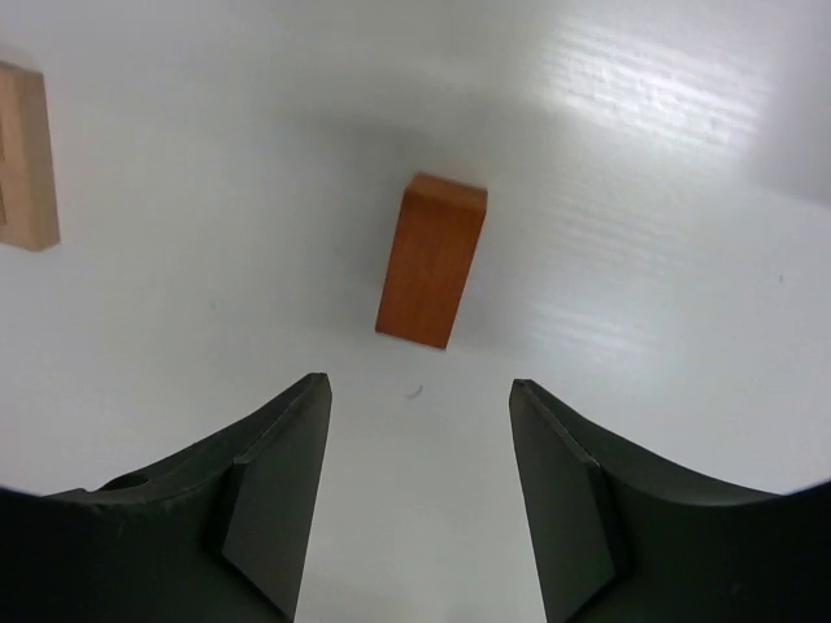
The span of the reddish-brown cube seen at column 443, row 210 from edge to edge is 2.8 centimetres.
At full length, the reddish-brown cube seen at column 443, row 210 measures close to 6.3 centimetres.
